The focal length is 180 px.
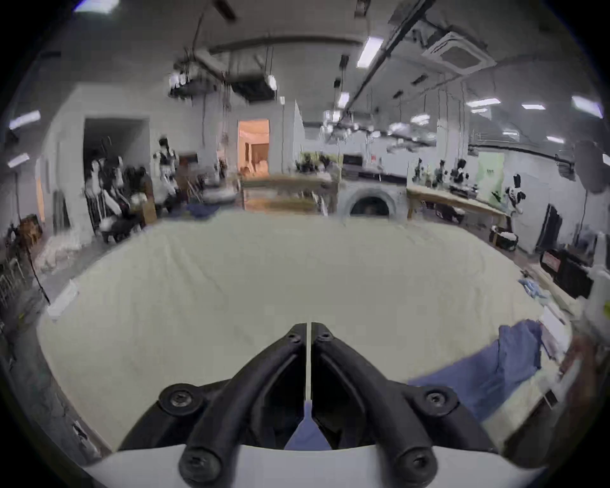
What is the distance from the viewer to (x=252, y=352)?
0.810ft

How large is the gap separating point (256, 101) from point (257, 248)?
6.660 m

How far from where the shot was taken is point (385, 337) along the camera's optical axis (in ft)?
0.930

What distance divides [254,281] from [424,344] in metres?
0.389

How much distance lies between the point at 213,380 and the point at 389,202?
1554 millimetres

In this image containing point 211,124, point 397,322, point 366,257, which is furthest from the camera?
point 211,124

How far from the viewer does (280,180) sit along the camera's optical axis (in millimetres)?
1441

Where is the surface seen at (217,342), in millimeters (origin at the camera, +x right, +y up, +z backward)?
(-148, -165, -252)

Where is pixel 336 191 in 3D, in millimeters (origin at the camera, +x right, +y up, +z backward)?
(250, 431, -1404)

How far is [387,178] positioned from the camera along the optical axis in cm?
129.5

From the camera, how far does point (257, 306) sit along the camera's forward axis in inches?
13.32

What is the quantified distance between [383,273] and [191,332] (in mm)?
476

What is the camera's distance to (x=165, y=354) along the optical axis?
0.669 ft

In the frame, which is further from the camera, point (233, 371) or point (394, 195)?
point (394, 195)

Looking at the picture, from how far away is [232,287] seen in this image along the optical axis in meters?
0.378

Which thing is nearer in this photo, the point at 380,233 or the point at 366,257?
the point at 366,257

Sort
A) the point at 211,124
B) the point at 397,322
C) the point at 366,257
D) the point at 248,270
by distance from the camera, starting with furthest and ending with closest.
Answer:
the point at 211,124
the point at 366,257
the point at 248,270
the point at 397,322

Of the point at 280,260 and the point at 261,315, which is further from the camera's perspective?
the point at 280,260

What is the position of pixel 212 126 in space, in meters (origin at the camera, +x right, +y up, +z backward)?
(-2.962, 3.755, -4.469)

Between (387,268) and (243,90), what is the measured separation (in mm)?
6129

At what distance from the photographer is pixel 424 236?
72.3 centimetres

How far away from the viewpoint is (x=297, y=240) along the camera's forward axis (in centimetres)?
61.6

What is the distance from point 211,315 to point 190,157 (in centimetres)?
551.9
